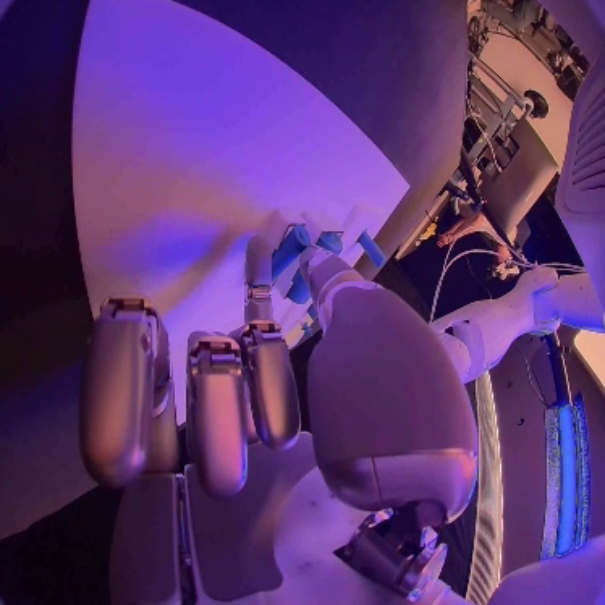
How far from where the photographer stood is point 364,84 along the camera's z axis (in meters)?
0.109

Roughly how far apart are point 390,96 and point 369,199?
0.104m

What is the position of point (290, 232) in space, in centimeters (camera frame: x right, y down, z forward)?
(-0.8, -4.0, 15.1)

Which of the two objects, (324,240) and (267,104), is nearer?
(267,104)

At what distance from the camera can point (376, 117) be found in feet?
0.458

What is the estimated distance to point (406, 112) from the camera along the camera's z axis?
16.2 centimetres

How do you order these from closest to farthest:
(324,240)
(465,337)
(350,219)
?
(324,240)
(350,219)
(465,337)

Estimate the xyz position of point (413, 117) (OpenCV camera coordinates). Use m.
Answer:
(0.113, -0.151, 0.176)

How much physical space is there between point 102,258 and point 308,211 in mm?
137

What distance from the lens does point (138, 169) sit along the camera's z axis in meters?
0.060

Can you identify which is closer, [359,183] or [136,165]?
[136,165]

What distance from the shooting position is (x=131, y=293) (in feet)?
0.300

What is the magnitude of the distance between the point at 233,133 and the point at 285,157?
1.46 inches

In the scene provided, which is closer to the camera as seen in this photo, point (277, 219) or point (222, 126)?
point (222, 126)

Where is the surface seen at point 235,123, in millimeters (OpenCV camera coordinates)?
(-28, -60, 77)

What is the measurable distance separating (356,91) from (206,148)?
0.315ft

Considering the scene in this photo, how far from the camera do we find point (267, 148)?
98 mm

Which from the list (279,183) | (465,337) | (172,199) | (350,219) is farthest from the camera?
(465,337)

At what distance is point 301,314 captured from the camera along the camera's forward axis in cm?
34.2

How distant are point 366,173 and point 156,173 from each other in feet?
0.579

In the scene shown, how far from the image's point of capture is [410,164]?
0.257m

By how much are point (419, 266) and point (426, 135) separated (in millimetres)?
2556

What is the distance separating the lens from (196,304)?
0.141m
